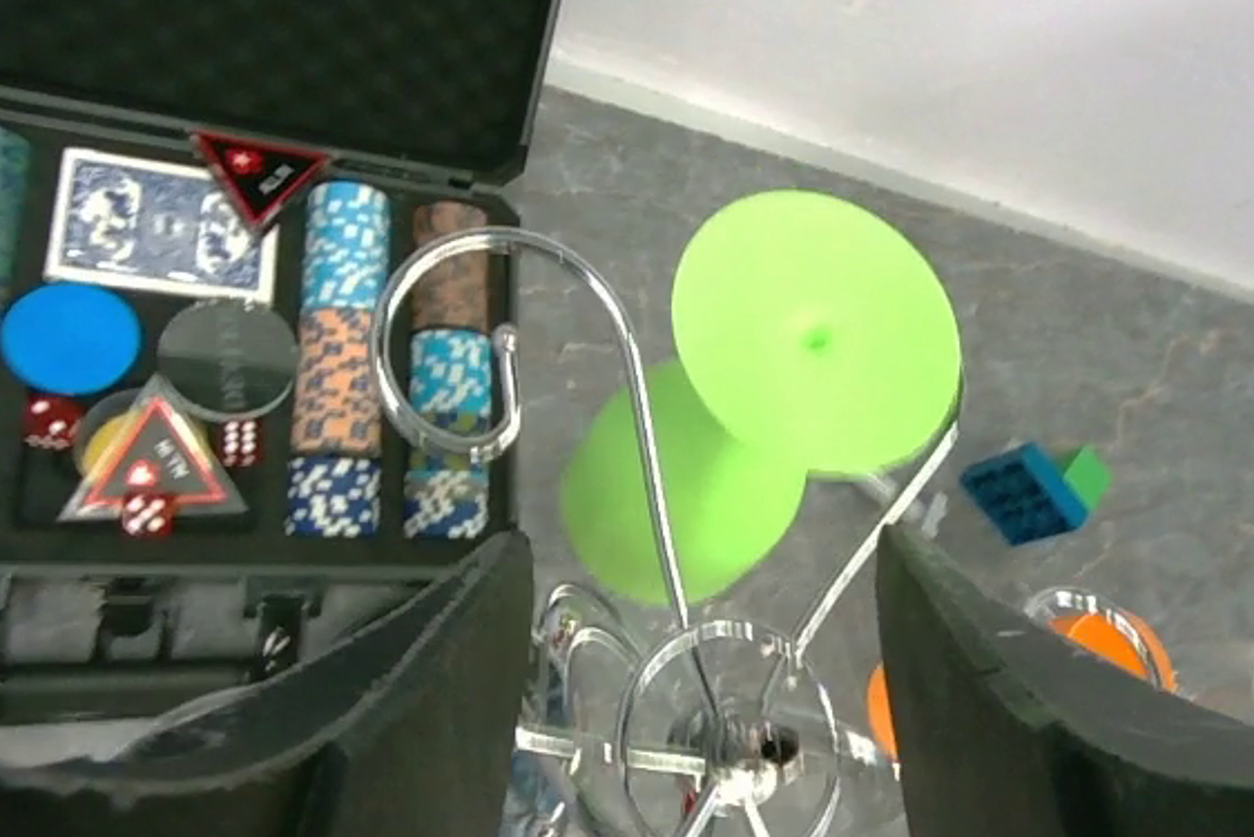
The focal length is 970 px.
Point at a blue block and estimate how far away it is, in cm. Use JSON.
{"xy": [1018, 487], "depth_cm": 65.2}
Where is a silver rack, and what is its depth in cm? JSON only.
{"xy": [737, 753], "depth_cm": 20.5}
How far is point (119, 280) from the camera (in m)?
0.425
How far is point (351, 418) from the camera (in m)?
0.445
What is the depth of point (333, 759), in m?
0.069
